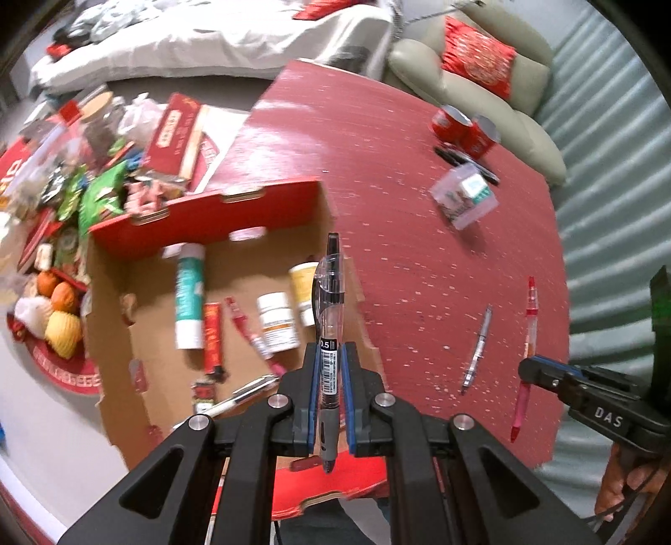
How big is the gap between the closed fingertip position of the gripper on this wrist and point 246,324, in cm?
16.9

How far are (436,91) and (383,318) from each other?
97.4cm

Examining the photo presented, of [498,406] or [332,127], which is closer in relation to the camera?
[498,406]

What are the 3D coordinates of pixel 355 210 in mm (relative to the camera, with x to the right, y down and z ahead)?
(35, -105, 346)

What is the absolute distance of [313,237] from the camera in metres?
0.305

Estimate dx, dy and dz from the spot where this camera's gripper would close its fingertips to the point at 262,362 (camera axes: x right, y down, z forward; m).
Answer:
(-0.073, 0.047, 0.136)

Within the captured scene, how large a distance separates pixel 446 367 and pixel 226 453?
1.059ft

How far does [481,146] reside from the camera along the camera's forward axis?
411 millimetres

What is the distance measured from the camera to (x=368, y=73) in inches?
29.81

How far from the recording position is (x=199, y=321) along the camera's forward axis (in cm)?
24.0

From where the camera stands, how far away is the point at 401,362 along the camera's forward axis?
1.006 feet

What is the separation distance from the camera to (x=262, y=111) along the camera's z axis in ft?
1.194

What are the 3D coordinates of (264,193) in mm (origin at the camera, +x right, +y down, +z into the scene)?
(-63, -90, 232)

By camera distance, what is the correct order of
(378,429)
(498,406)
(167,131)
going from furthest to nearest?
(167,131)
(498,406)
(378,429)

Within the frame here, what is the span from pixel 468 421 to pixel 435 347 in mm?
277

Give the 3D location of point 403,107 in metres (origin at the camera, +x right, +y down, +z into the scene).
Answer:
(0.161, -0.391, 0.448)

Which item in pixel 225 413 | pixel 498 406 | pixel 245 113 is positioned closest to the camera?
pixel 225 413

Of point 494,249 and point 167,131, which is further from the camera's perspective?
point 167,131

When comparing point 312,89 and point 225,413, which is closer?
point 225,413

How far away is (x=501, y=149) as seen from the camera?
1.672 feet

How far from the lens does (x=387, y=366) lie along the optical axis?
0.990 ft

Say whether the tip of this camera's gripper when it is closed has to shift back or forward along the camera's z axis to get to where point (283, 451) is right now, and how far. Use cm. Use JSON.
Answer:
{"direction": "back", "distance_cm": 6.2}

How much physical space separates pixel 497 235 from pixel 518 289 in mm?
109

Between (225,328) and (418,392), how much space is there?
0.250m

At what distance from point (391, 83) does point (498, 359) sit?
3.433 feet

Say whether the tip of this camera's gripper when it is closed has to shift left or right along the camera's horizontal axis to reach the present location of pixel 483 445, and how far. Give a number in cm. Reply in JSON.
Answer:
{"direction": "right", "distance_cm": 4.5}

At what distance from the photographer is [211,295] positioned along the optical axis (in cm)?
27.2
